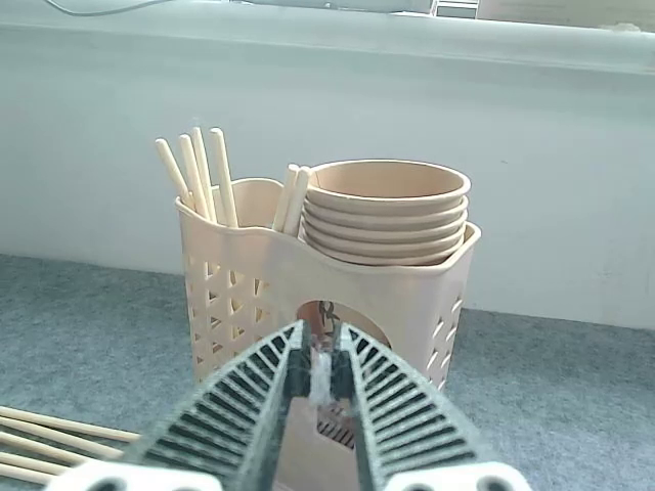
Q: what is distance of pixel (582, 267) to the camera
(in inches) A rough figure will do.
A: Around 18 inches
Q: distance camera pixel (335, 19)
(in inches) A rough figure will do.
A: Around 15 inches
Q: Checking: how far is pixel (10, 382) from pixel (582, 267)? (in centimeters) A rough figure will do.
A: Around 50 centimeters
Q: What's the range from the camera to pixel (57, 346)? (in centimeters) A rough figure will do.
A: Around 38 centimeters
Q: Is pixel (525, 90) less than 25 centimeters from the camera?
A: No
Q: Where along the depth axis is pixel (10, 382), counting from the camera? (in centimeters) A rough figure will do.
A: Around 33 centimeters
